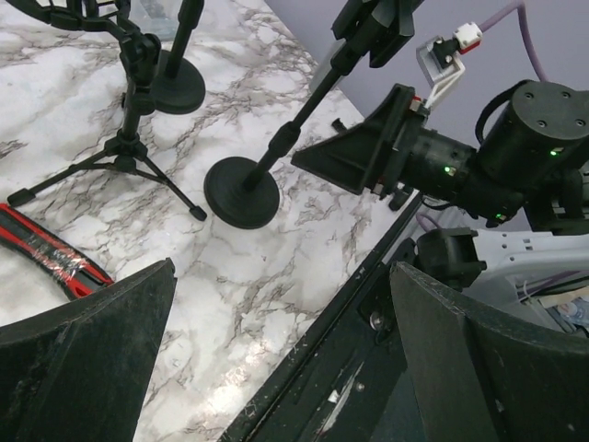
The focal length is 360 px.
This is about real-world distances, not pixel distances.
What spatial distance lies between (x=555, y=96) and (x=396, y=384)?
40.6 cm

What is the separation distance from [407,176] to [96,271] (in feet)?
1.051

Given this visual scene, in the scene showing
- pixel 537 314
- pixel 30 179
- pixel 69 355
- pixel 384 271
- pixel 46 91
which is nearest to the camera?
pixel 69 355

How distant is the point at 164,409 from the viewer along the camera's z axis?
0.354m

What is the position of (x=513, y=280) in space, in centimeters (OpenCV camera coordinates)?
(46.5, 11.8, 76.9)

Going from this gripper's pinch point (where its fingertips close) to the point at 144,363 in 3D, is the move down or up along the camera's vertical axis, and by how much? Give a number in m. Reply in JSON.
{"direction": "down", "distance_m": 0.028}

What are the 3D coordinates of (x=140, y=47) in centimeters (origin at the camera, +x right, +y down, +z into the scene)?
(-12.2, -13.9, 27.8)

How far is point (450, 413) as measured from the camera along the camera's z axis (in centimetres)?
9.2

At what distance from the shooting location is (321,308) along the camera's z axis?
1.640ft

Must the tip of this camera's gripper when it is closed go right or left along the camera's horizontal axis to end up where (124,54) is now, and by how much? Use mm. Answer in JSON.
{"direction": "left", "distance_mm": 125}

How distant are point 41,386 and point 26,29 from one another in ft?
1.806

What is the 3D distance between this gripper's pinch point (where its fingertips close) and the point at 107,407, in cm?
7.6

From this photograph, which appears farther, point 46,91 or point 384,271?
point 384,271

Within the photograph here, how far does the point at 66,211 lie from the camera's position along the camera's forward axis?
0.385 metres

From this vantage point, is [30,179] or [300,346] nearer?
[30,179]

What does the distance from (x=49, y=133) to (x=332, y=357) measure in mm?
441

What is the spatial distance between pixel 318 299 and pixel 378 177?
0.232 m

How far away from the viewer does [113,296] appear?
0.340 feet

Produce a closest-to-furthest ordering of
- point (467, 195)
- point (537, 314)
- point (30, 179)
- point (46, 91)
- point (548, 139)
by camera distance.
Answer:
point (548, 139) < point (467, 195) < point (30, 179) < point (46, 91) < point (537, 314)

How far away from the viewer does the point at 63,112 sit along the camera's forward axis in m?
0.430

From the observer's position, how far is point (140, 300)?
0.388 feet

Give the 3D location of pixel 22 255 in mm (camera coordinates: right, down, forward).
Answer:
(-267, 29, 346)

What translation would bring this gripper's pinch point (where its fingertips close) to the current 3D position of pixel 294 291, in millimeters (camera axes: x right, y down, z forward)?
(2, 70, 339)

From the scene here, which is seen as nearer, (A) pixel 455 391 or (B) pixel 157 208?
(A) pixel 455 391

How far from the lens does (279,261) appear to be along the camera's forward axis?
0.497 metres

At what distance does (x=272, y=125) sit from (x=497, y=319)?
21.99 inches

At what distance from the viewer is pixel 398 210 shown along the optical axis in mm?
674
